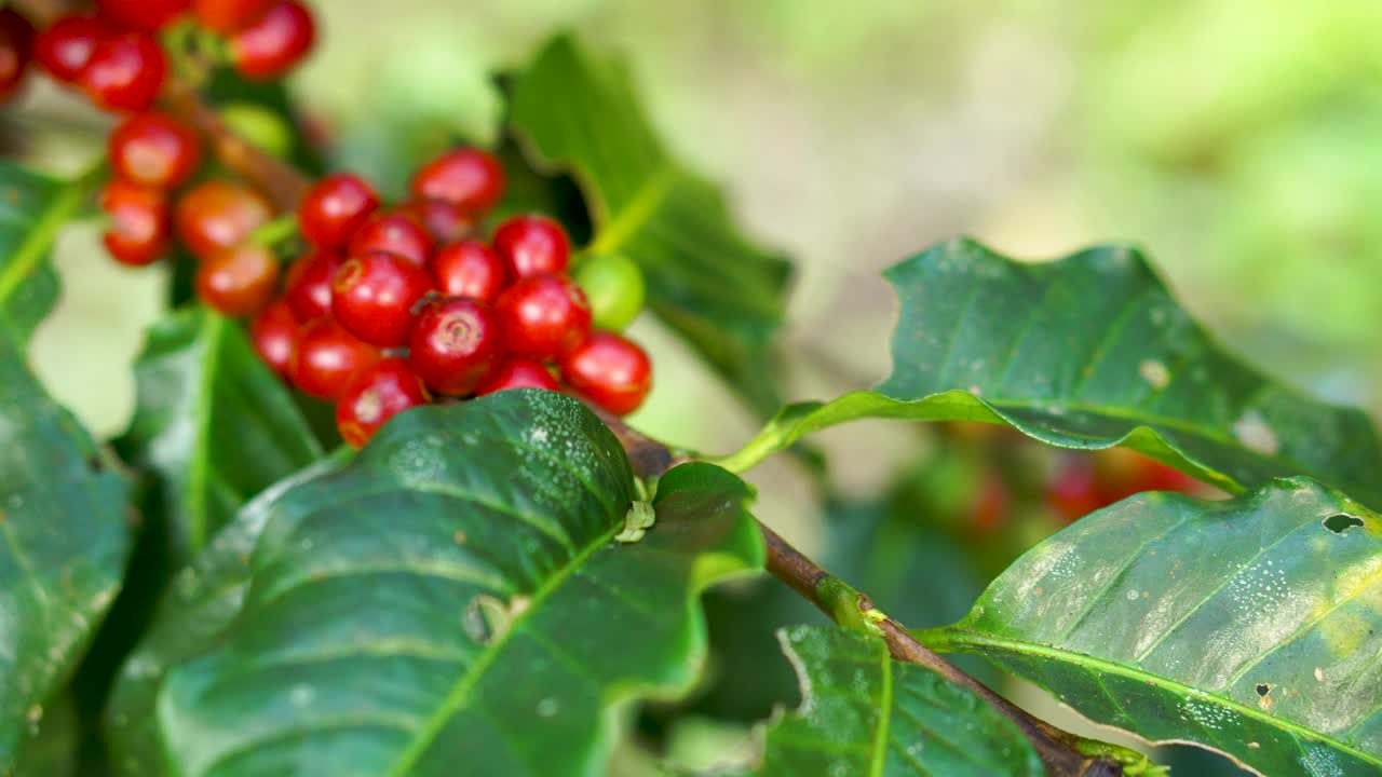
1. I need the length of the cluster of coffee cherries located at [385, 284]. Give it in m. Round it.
0.08
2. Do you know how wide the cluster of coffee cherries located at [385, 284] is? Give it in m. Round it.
0.04
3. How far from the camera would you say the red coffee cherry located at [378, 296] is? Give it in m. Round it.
0.21
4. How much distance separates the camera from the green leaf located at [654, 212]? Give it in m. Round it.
0.30
